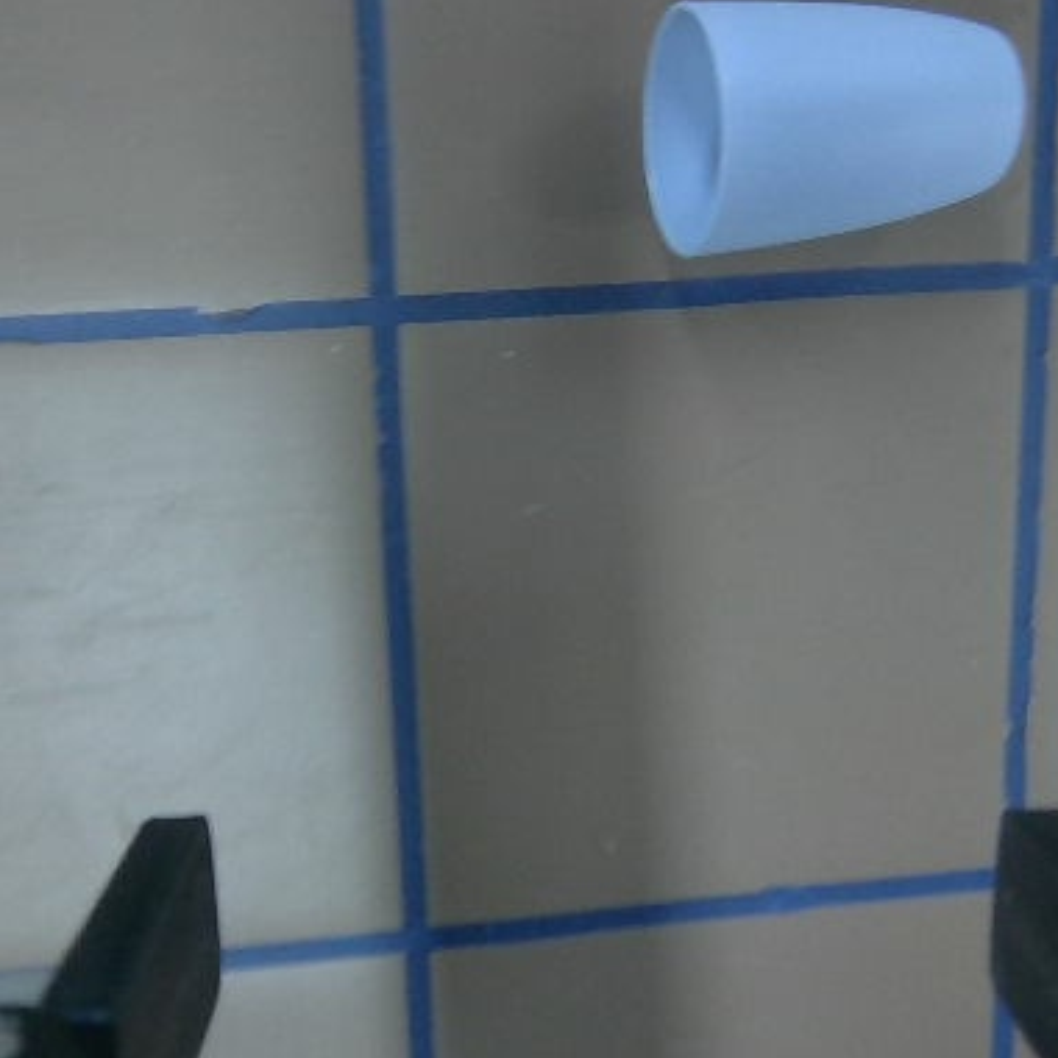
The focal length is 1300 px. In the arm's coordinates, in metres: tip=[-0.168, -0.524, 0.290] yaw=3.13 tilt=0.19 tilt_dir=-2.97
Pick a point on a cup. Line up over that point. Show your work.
Cup: pixel (800, 121)
Going straight down, the gripper lands at: (396, 482)
Offset right in the picture ≈ 0.116 m
Offset up in the picture ≈ 0.115 m
Picture right, in the arm's axes = (cos(yaw), sin(yaw)) = (cos(3.13), sin(3.13)) = (-1.000, 0.012)
Picture up, in the arm's axes = (-sin(yaw), cos(yaw)) = (-0.012, -1.000)
Move = offset right * picture right + offset up * picture up = 0.116 * (-1.000, 0.012) + 0.115 * (-0.012, -1.000) = (-0.117, -0.114) m
Goal = tip + move = (-0.168, -0.524) + (-0.117, -0.114) = (-0.285, -0.638) m
Distance to move = sqrt((-0.117)^2 + (-0.114)^2) = 0.163 m
Lined up already (within 0.02 m)? 0.163 >= 0.02, so no
